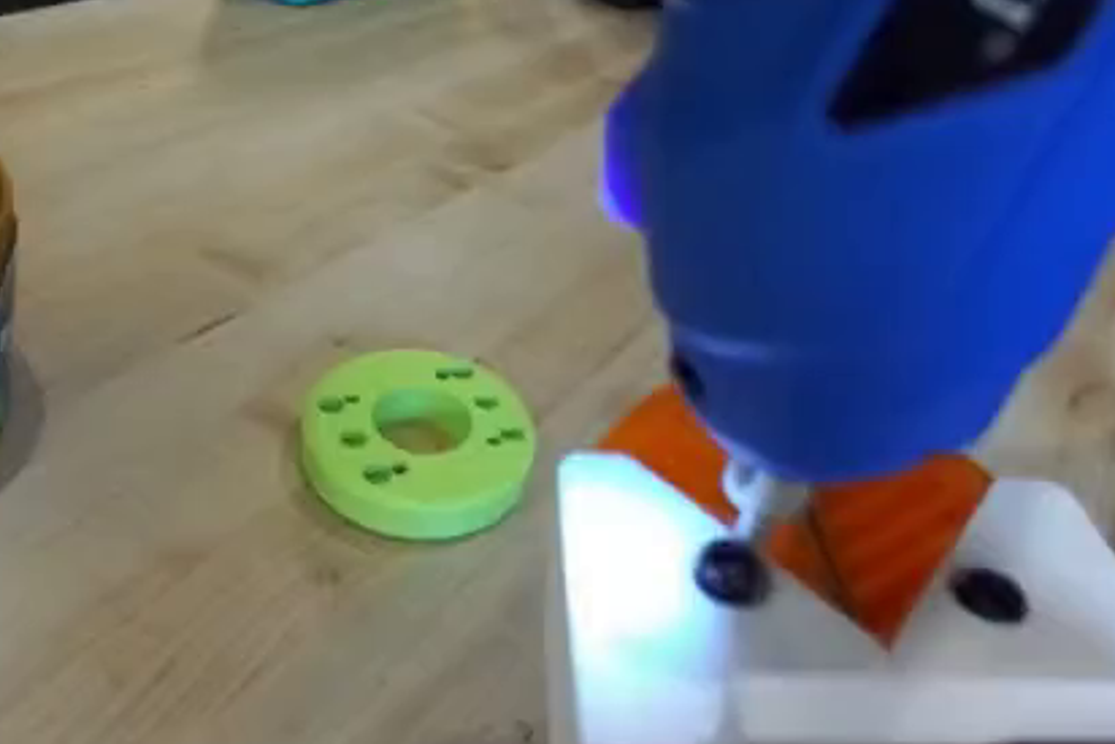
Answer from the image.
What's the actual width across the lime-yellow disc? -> 8 cm, roughly.
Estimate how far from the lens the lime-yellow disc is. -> 38 cm or so.
